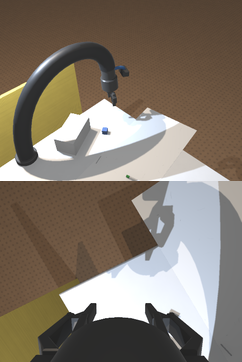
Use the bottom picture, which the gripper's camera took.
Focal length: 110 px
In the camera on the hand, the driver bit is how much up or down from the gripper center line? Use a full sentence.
The up/down move of the end effector in its own frame that lines it up with the driver bit is 140 mm down.

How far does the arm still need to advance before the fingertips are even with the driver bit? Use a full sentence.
The fingertips would come level with the driver bit after a forward move of 83 mm.

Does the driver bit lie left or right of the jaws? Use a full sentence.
The driver bit lies to the gripper's right.

